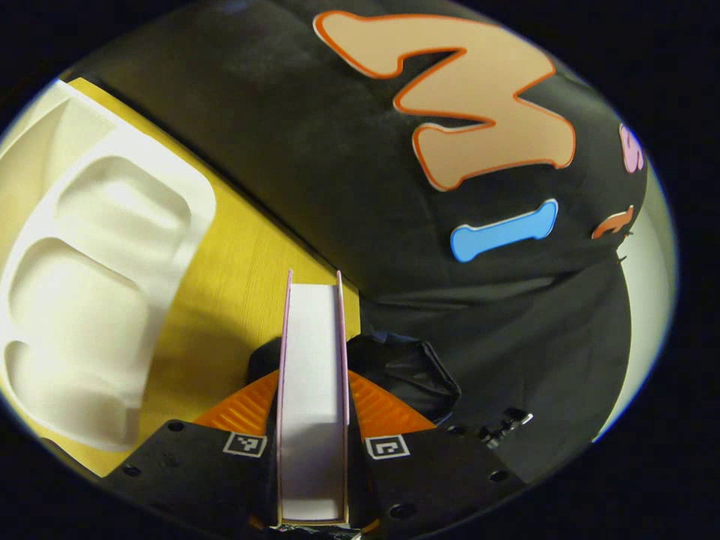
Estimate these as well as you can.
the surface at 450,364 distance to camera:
0.769 meters
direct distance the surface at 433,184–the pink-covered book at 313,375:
0.359 meters
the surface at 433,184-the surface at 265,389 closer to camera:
the surface at 265,389
